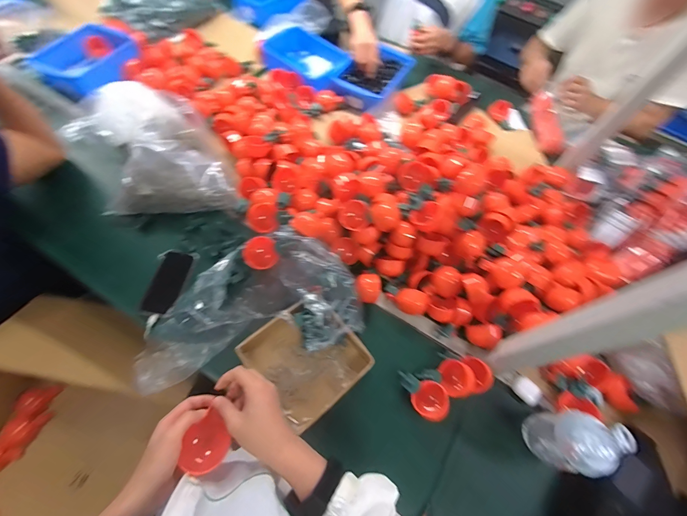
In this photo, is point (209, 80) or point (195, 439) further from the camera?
point (209, 80)

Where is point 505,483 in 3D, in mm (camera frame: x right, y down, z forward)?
(286, 397, 529)

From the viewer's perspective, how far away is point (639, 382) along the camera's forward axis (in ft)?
1.89

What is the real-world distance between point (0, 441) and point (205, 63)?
1.09m

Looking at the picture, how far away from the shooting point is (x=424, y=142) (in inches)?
32.16

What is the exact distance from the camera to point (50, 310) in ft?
2.39

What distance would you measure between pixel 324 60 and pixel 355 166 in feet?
1.97

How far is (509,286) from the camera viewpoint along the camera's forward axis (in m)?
0.61

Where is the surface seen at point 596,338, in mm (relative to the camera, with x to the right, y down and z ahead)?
(313, 100, 372)

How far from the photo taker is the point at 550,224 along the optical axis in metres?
0.74

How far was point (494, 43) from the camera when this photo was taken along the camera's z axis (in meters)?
1.58

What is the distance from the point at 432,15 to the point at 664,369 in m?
1.20

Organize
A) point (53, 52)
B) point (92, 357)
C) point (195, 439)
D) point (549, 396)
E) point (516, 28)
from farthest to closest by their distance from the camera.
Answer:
point (516, 28) → point (53, 52) → point (92, 357) → point (549, 396) → point (195, 439)

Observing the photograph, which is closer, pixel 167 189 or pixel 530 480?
pixel 530 480

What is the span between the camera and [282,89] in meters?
0.91

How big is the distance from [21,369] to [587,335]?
3.681ft

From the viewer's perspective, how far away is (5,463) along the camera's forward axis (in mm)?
686

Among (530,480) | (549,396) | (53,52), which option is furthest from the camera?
(53,52)

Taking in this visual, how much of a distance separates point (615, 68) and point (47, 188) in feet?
5.70

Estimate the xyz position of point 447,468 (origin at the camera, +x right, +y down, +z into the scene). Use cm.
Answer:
(18.4, 37.3, 53.3)

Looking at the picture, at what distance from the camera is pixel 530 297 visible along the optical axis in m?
0.60

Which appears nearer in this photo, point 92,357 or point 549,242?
point 549,242

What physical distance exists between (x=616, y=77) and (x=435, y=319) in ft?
3.42
